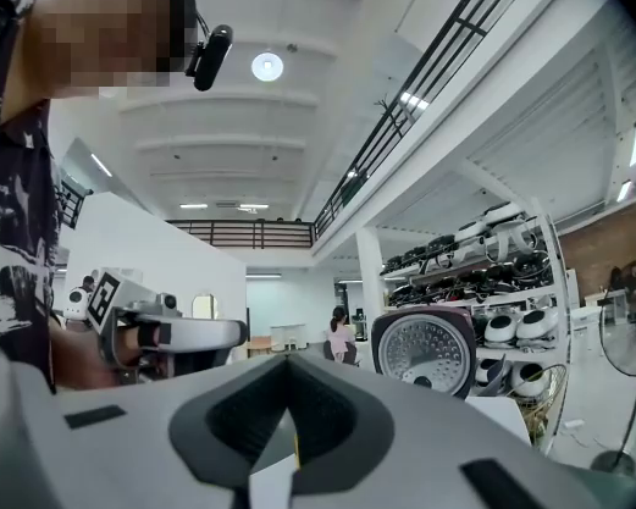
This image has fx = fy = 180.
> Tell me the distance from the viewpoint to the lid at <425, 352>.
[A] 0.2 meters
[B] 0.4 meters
[B]
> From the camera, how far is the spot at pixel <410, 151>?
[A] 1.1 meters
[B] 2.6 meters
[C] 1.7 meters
[C]
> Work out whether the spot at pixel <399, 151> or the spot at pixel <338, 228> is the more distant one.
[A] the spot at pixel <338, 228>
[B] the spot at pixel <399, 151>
[A]
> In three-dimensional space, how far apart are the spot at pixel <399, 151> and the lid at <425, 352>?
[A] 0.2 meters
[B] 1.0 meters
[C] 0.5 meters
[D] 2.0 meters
[D]
